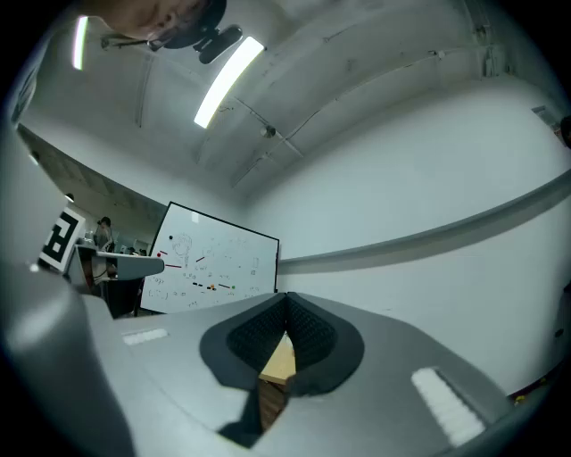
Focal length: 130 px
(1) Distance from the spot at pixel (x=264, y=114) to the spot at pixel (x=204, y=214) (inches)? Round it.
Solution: The real-world distance between the spot at pixel (x=204, y=214) and the spot at pixel (x=264, y=114) is approximately 63 inches.
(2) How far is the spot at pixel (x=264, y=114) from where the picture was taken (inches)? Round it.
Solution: From the lens, the spot at pixel (x=264, y=114) is about 62 inches away.
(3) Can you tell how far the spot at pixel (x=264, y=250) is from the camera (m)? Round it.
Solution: The spot at pixel (x=264, y=250) has a depth from the camera of 1.39 meters.
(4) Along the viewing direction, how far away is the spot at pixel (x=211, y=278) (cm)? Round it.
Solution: The depth of the spot at pixel (x=211, y=278) is 97 centimeters.
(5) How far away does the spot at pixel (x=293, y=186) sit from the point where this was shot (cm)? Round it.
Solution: The z-distance from the camera to the spot at pixel (x=293, y=186) is 184 centimeters.
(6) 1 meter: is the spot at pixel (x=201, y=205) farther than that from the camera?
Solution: Yep
